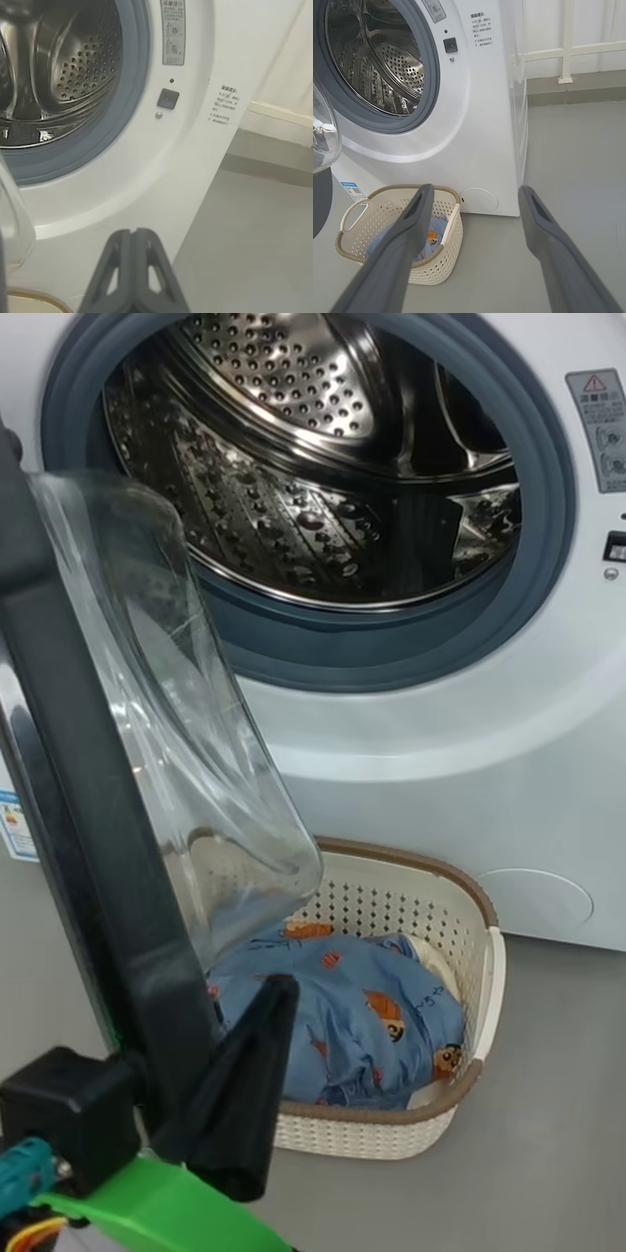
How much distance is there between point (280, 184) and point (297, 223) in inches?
9.04

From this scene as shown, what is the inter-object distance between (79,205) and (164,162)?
124 mm

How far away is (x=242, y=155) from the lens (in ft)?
4.75

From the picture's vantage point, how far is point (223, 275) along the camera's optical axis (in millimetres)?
933

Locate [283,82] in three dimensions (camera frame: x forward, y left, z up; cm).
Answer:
(145.6, -45.0, 26.2)

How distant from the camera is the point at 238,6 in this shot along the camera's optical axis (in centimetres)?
40.7

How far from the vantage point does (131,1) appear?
0.40 metres

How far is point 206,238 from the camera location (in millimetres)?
1041

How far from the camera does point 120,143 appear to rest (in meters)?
0.48

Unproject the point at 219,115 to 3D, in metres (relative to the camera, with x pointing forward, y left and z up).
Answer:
(0.470, -0.073, 0.046)

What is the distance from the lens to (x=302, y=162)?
1.56 meters

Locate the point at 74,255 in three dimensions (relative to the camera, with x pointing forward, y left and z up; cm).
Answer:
(54.3, 11.2, -13.7)

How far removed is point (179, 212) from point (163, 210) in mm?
23

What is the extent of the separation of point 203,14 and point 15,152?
269 mm

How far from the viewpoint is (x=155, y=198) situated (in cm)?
51.7

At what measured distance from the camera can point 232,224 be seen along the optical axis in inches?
44.77
